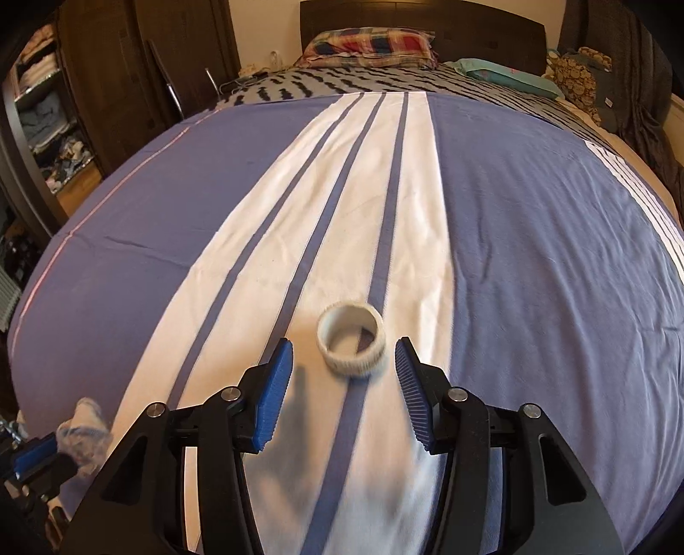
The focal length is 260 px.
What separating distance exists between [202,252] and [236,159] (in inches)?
7.52

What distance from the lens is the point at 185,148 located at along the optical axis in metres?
0.409

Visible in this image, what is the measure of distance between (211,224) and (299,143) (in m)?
0.183

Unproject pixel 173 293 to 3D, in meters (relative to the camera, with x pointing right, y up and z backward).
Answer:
(-0.134, -0.010, -0.181)

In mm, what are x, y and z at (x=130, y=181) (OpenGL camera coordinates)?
(-418, 199, -368)

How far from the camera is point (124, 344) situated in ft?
0.501

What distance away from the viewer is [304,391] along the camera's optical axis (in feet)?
0.422

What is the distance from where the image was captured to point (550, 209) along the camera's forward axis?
20.0 centimetres

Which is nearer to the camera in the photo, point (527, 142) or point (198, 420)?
point (198, 420)

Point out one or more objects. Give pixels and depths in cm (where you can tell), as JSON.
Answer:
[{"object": "bedspread", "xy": [535, 256], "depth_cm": 16.4}, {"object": "rag", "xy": [84, 431]}, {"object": "tape roll", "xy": [352, 338], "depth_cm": 14.4}]

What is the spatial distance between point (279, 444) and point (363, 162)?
0.273 metres

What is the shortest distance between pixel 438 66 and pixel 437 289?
4.362ft

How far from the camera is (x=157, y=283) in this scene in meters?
0.190

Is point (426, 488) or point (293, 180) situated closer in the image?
point (426, 488)

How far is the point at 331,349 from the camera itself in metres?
0.142

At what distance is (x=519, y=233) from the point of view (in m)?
0.181

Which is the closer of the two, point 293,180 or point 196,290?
point 196,290

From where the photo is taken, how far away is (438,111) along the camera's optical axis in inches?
15.48
